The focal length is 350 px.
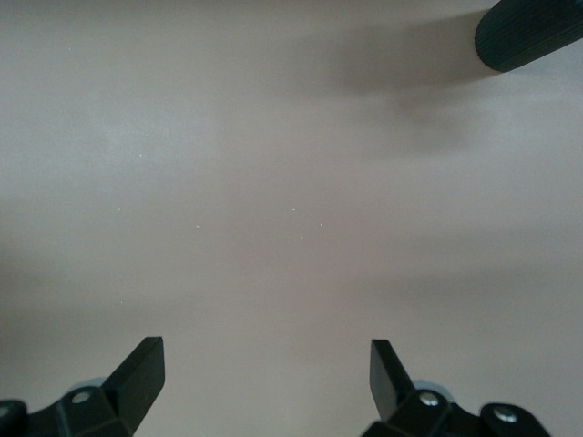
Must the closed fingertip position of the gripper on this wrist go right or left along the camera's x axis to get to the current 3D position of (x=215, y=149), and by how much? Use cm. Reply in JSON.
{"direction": "left", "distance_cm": 11.3}

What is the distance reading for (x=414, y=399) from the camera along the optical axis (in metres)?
0.105

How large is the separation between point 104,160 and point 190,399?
0.433m

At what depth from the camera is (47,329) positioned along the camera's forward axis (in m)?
0.603

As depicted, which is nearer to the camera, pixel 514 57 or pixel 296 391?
pixel 514 57

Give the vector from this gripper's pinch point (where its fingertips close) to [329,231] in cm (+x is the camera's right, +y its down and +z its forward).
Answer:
(6.8, -4.1, 40.8)

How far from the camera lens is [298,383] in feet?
2.005

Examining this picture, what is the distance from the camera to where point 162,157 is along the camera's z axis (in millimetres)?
559

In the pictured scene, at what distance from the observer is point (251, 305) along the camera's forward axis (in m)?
0.591

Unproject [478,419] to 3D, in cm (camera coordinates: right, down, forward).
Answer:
(5.4, 5.8, 10.1)

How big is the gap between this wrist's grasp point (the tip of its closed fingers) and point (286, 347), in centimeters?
46.5

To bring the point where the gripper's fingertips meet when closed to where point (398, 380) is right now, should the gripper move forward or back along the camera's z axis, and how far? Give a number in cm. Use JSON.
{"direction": "back", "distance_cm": 4.8}

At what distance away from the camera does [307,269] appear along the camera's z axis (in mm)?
581

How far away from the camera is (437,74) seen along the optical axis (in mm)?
535

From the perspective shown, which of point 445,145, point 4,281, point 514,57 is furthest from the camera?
point 4,281

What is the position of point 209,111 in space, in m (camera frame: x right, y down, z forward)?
(-0.131, -0.169, 0.548)

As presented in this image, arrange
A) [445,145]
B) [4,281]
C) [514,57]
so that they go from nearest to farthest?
[514,57], [445,145], [4,281]

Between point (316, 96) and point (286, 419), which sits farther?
point (286, 419)

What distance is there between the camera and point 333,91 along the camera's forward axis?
54.1cm

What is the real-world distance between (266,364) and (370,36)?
21.91 inches

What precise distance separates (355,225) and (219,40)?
35.4 centimetres

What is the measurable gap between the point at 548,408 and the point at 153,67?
34.37 inches

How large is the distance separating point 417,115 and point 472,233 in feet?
0.690

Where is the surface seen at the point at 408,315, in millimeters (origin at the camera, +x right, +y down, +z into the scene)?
(193, 161, 590)

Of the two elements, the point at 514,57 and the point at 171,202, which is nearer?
the point at 514,57

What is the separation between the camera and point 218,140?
554mm

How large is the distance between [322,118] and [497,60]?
0.261 meters
